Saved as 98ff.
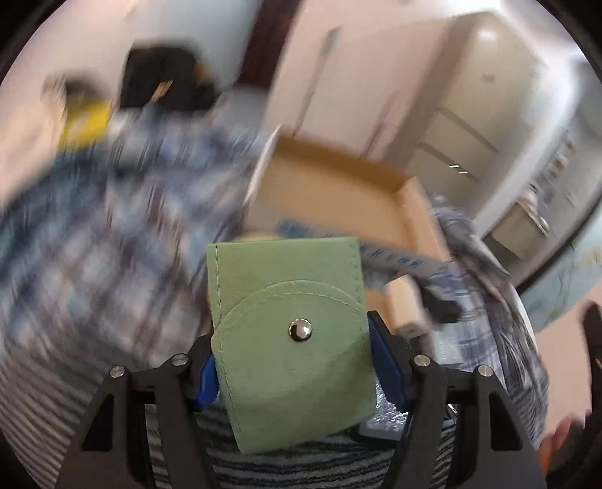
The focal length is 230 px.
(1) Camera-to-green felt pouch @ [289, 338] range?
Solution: approximately 3.5 inches
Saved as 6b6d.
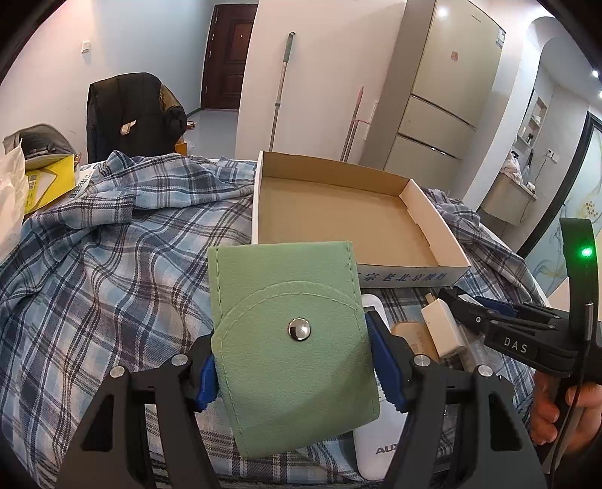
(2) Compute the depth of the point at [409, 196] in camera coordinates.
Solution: approximately 13.0 inches
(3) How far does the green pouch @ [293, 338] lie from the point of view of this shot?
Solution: approximately 3.5 inches
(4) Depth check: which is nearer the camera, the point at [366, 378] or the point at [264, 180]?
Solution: the point at [366, 378]
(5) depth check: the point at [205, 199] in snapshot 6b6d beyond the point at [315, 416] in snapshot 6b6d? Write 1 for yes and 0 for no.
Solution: 1
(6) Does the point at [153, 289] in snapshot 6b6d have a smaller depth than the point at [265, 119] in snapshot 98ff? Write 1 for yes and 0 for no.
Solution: 1
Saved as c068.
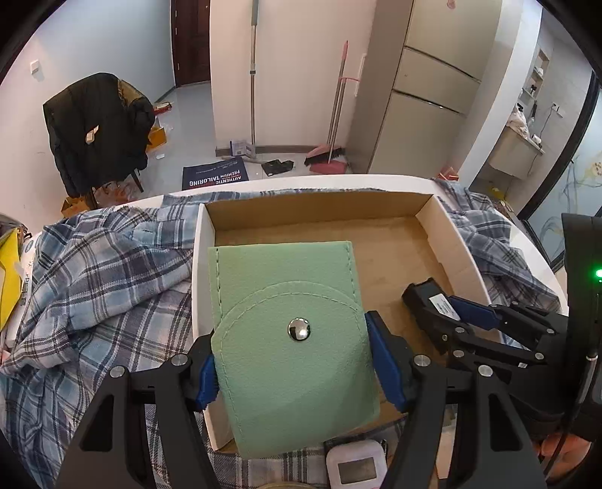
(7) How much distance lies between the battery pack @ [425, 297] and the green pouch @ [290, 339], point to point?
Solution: approximately 5.5 inches
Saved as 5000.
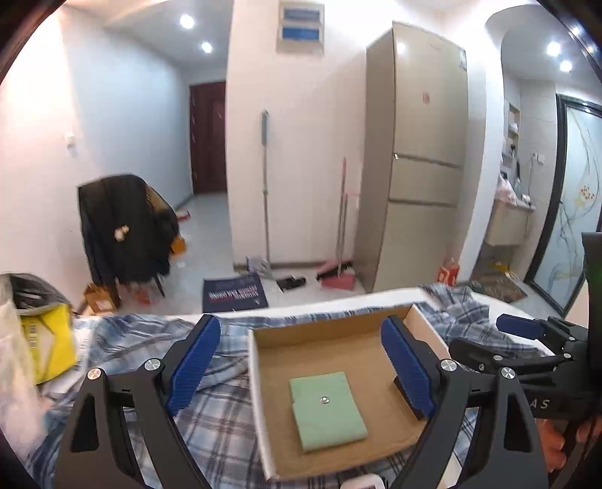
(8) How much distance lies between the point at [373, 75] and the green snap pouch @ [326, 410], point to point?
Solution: approximately 63.5 inches
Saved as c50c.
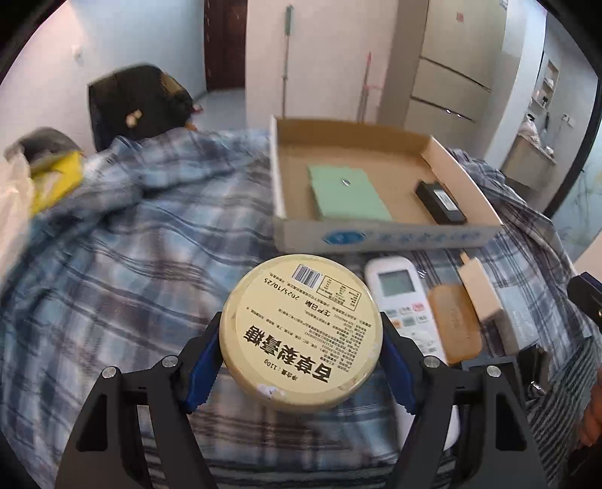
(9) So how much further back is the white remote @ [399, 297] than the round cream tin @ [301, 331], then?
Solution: approximately 2.3 inches
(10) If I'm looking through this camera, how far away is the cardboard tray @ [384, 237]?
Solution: approximately 6.7 inches
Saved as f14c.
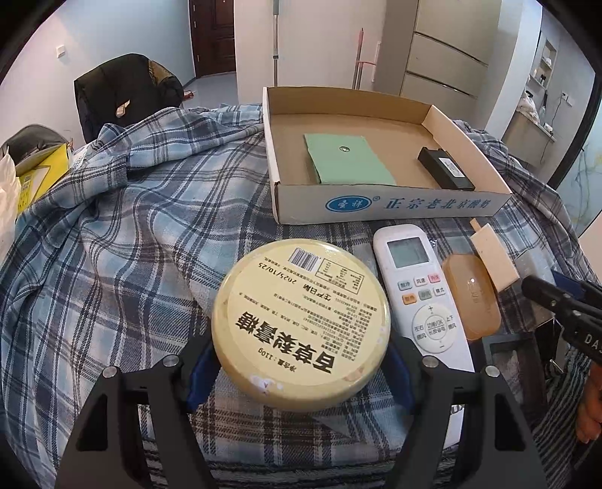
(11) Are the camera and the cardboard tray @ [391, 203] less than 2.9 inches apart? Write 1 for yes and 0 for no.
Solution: 0
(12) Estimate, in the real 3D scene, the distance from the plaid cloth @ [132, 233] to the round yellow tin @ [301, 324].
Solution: approximately 6.3 inches
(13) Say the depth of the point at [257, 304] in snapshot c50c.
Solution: approximately 3.5 inches
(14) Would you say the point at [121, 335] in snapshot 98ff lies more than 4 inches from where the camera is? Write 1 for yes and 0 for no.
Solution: 1
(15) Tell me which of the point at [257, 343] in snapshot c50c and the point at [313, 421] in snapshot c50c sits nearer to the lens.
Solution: the point at [257, 343] in snapshot c50c
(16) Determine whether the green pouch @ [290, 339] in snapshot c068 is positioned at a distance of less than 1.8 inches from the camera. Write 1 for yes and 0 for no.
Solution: 0
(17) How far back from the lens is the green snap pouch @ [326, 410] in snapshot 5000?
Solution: approximately 8.3 inches
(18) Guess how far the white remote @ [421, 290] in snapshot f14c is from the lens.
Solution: approximately 4.7 inches
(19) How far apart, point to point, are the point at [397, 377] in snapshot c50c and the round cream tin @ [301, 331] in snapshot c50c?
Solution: approximately 1.7 inches
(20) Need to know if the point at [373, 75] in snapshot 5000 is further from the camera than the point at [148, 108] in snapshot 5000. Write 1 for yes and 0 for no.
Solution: 0
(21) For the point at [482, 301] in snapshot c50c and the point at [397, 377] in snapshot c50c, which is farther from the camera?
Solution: the point at [482, 301] in snapshot c50c
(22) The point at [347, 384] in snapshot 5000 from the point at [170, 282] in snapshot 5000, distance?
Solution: approximately 68.8 inches
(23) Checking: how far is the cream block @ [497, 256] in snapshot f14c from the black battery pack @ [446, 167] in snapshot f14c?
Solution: approximately 4.7 inches
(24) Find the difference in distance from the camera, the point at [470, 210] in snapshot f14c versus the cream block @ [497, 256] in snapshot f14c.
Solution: approximately 2.1 inches
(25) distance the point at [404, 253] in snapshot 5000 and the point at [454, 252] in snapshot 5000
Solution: approximately 23.6 inches
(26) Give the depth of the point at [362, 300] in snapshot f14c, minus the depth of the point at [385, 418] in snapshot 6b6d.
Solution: -1.2 inches
